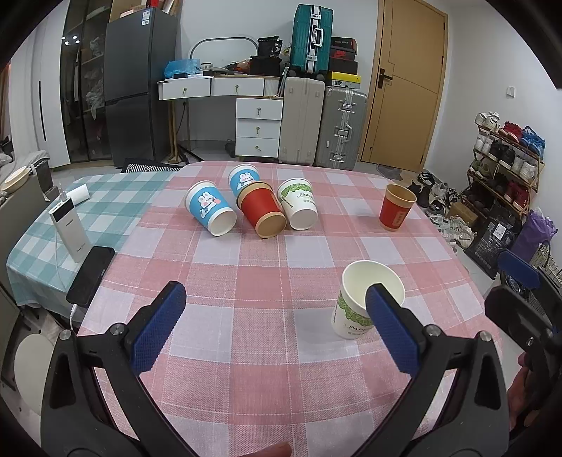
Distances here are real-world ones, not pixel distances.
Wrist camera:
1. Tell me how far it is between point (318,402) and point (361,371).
Approximately 0.065 meters
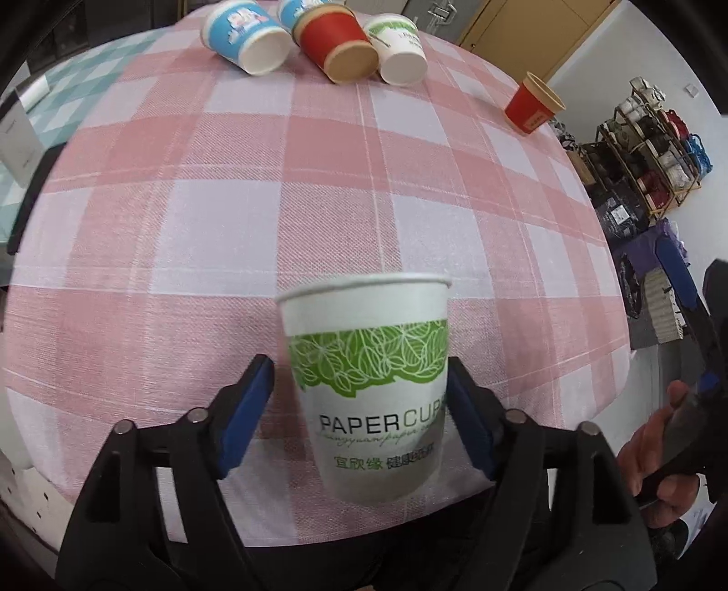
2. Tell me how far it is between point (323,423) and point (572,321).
Approximately 0.265 meters
